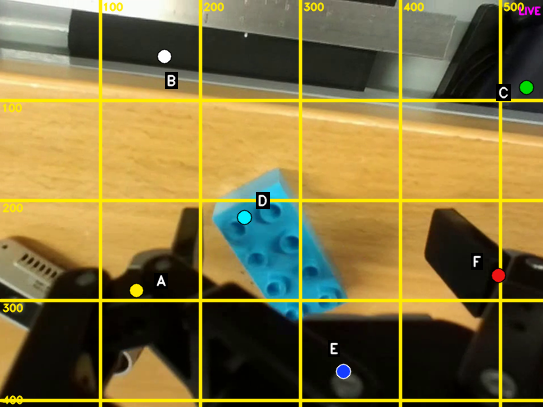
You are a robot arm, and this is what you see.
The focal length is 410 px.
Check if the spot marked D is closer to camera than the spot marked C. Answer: yes
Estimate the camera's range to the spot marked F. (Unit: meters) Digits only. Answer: 0.127
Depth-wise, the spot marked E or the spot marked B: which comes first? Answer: spot marked E
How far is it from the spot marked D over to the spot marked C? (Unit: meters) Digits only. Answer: 0.201
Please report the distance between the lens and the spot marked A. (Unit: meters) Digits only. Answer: 0.108
